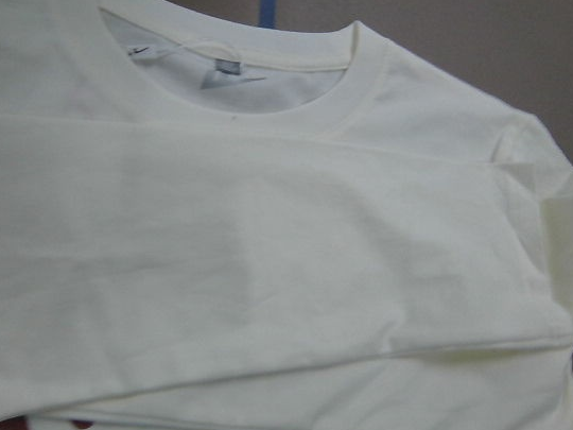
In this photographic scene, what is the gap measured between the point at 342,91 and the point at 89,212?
0.166 metres

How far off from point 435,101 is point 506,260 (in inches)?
4.46

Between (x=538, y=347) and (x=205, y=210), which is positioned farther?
(x=538, y=347)

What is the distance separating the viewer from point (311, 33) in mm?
314

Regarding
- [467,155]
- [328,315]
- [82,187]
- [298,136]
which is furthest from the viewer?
[467,155]

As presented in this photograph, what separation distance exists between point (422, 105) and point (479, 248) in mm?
99

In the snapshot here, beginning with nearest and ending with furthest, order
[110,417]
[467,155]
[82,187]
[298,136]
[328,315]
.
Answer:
1. [110,417]
2. [82,187]
3. [328,315]
4. [298,136]
5. [467,155]

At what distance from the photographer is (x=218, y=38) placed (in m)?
0.293

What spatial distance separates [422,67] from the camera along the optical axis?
0.334 metres

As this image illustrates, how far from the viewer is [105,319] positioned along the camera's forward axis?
23.6cm

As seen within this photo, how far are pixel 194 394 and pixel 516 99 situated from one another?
291 mm

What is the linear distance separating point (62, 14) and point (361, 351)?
24.6cm

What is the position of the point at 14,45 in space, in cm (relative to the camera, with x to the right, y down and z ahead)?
(-14.3, -8.9, 25.5)

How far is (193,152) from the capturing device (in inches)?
10.63

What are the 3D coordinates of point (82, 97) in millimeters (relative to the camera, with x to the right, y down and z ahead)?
(-108, -62, 259)

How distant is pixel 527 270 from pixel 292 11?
22.4 cm

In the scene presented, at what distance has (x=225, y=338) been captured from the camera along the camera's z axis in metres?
0.249

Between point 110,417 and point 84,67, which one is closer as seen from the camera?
point 110,417

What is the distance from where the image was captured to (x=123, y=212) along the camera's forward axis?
0.251 metres

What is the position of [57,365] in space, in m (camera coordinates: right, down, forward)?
(-0.104, 0.068, 0.224)

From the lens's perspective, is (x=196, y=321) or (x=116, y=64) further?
(x=116, y=64)

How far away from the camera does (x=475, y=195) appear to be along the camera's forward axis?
32.0cm

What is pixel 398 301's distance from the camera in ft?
0.931
